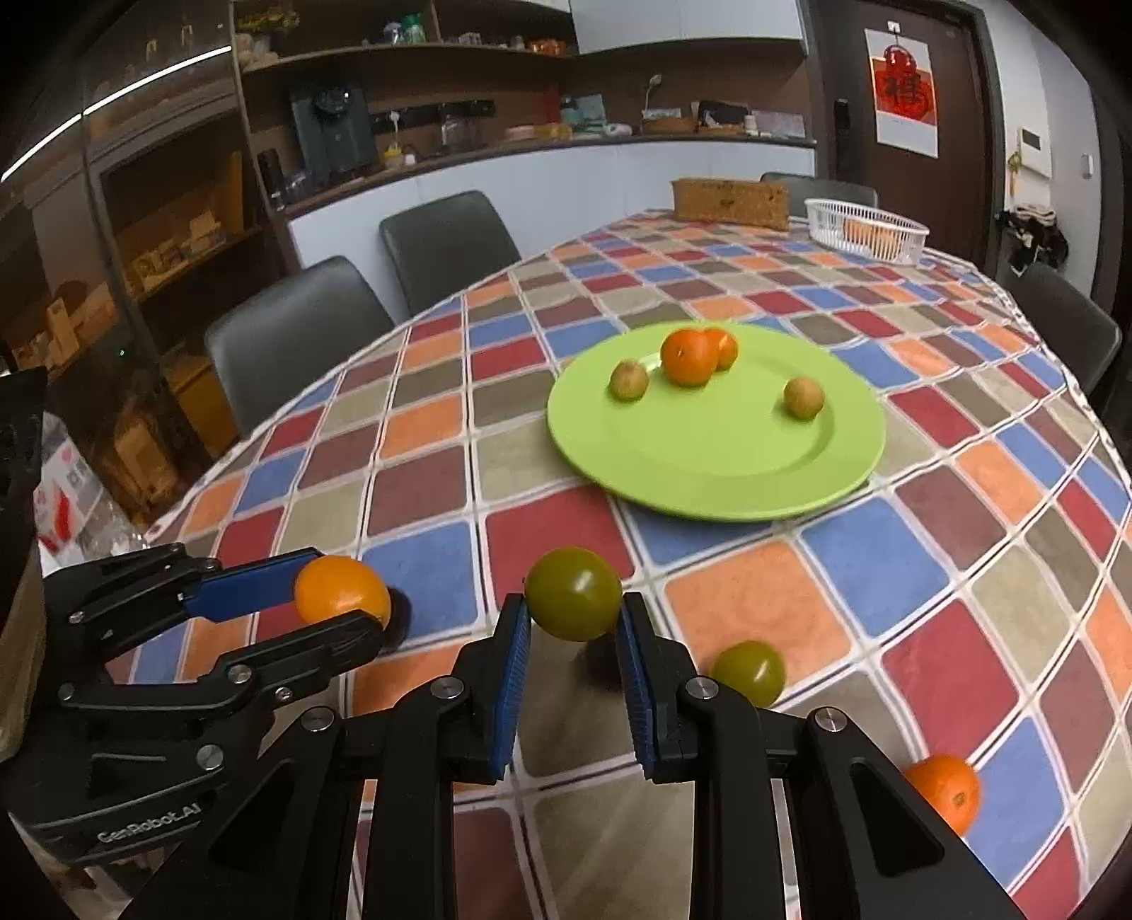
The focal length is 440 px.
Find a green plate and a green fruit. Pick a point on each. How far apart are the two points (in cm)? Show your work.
Green plate: at (717, 451), depth ≈ 24.6 cm
Green fruit: at (572, 589), depth ≈ 10.9 cm
Difference in the image plane ≈ 9.7 cm
Depth difference = 24.6 − 10.9 = 13.7 cm
Straight-line distance = √(difference in the image plane² + depth difference²) = √(9.7² + 13.7²) = 16.8 cm
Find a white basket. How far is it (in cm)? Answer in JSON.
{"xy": [839, 225], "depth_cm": 58.1}
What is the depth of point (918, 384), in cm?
27.8
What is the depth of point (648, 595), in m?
0.190
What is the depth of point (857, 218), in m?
0.510
